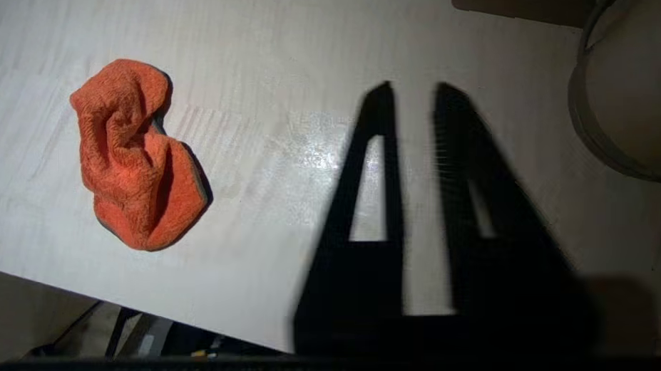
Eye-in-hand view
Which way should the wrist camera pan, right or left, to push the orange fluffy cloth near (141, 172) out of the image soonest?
right
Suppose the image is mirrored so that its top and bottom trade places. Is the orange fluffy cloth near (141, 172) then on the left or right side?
left
